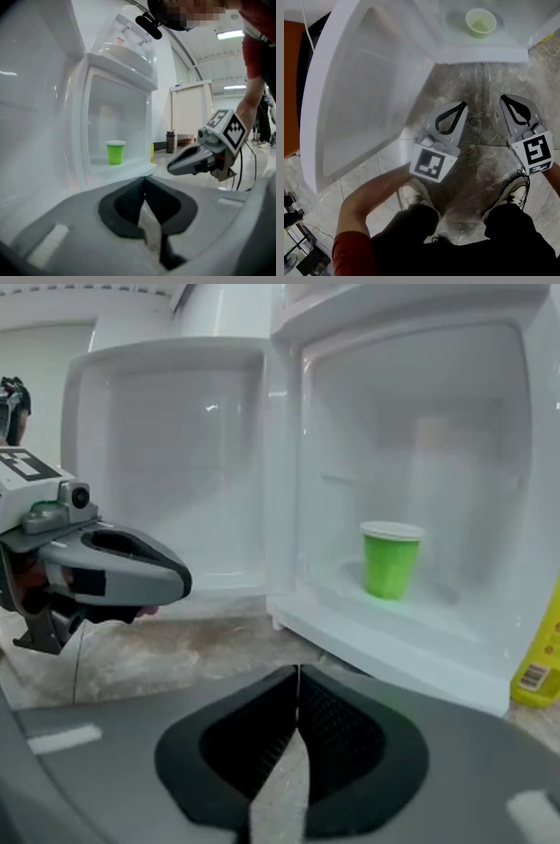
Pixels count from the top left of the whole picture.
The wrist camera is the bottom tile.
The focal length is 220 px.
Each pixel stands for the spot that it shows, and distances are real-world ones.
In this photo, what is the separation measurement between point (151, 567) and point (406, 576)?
0.245 metres

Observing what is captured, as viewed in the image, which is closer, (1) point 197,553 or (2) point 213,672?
(2) point 213,672

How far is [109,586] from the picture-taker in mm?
120

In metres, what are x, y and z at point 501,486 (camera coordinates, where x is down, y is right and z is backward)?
(-0.101, 0.286, -0.200)

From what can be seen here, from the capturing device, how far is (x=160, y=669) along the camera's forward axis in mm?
249

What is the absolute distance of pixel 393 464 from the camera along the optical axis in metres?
0.315

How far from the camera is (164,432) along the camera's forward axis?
0.865 ft

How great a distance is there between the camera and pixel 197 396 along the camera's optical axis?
9.96 inches

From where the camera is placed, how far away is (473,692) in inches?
5.44

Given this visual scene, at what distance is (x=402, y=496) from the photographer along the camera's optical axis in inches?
12.47

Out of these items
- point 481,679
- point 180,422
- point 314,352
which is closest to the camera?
point 481,679

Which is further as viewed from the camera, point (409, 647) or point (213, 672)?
point (213, 672)

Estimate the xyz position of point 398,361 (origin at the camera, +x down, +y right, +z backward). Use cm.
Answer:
(-25.0, 13.9, -19.1)

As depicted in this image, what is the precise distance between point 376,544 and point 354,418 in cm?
20.5

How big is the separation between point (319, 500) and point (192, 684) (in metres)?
0.280

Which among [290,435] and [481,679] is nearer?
[481,679]

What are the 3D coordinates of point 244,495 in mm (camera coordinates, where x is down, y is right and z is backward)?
(-94, -49, -296)

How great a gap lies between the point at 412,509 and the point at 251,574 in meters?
0.268

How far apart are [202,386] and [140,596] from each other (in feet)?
0.941

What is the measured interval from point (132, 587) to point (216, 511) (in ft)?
0.635

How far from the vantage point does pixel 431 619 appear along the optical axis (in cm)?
20.0

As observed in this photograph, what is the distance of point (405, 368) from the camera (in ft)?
0.664

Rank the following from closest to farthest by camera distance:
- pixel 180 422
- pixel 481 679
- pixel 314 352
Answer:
pixel 481 679
pixel 314 352
pixel 180 422
